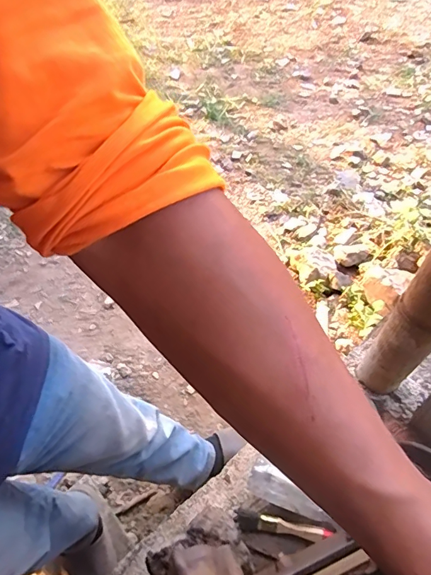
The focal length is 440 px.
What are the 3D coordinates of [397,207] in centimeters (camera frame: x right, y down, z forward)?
(71.2, -31.5, 172.4)

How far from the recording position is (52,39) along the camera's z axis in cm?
16.2

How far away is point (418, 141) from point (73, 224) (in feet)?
7.221

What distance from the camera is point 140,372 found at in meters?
1.453

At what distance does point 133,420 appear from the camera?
0.780m

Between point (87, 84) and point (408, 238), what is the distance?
148.3 centimetres

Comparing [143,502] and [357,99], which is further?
[357,99]

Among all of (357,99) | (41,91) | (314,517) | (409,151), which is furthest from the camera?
(357,99)

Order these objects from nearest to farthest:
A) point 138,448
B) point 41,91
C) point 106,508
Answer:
point 41,91 → point 138,448 → point 106,508

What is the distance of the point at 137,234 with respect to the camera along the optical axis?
0.634 ft

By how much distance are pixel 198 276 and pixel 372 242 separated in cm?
154.4

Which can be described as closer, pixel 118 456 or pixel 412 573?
pixel 412 573

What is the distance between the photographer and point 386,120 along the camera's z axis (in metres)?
2.199

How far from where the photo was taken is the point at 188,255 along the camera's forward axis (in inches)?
7.44

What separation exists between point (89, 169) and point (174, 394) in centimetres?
128.4

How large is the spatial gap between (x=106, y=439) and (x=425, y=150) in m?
1.917

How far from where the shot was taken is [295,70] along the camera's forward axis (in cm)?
249.9

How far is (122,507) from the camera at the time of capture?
1.198 meters

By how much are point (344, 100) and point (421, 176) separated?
71.5 centimetres

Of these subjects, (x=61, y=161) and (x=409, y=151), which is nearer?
(x=61, y=161)

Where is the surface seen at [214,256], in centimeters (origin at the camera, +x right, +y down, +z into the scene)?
(0.0, -1.3, 18.8)

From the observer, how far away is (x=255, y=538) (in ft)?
2.370

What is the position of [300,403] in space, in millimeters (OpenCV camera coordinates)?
(39, 53, 203)
